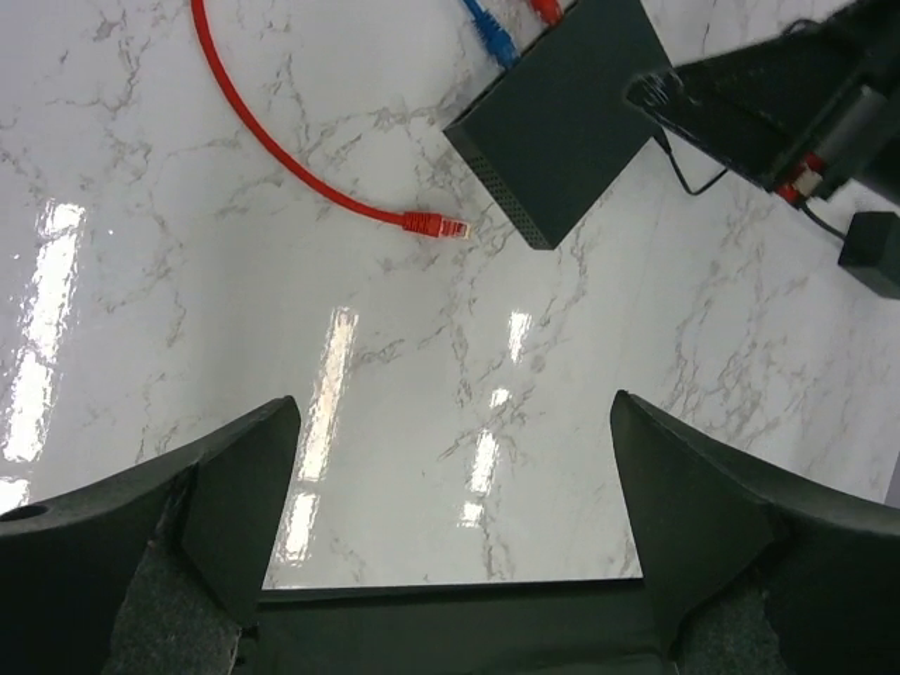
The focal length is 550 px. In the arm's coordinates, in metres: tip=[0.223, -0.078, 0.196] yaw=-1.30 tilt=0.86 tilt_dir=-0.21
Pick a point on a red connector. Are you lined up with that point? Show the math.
Red connector: pixel (426, 224)
Spot straight below the gripper: (299, 332)
Gap right in the image ≈ 0.075 m
Gap up in the image ≈ 0.061 m
Image right, in the arm's axes = (cos(yaw), sin(yaw)) = (cos(-1.30), sin(-1.30)) = (0.267, -0.964)
Image up, in the arm's axes = (-sin(yaw), cos(yaw)) = (0.964, 0.267)
Move = gap right × image right + gap up × image up = 0.075 × (0.267, -0.964) + 0.061 × (0.964, 0.267) = (0.079, -0.056) m
New position = tip + move = (0.223, -0.078) + (0.079, -0.056) = (0.302, -0.134) m
Distance to move = √(0.079² + (-0.056)²) = 0.097 m
Lined up (within 0.02 m)? 0.097 ≥ 0.02, so no
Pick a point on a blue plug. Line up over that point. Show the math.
Blue plug: pixel (498, 41)
Spot straight below the gripper: (299, 332)
Gap right in the image ≈ 0.118 m
Gap up in the image ≈ 0.170 m
Image right, in the arm's axes = (cos(yaw), sin(yaw)) = (cos(-1.30), sin(-1.30)) = (0.267, -0.964)
Image up, in the arm's axes = (-sin(yaw), cos(yaw)) = (0.964, 0.267)
Move = gap right × image right + gap up × image up = 0.118 × (0.267, -0.964) + 0.170 × (0.964, 0.267) = (0.195, -0.068) m
New position = tip + move = (0.223, -0.078) + (0.195, -0.068) = (0.418, -0.146) m
Distance to move = √(0.195² + (-0.068)²) = 0.207 m
Lined up to begin with (within 0.02 m)? 0.207 ≥ 0.02, so no
